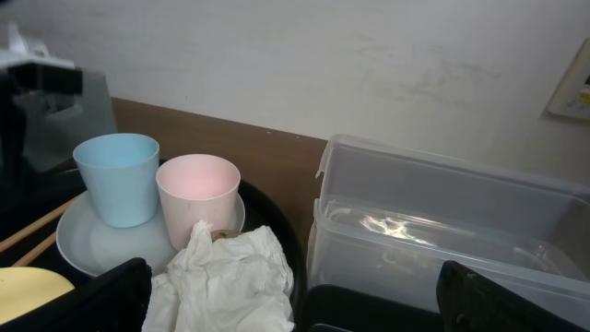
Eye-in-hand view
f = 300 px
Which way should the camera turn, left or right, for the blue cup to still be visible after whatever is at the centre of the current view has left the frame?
left

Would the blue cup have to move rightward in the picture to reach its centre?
yes

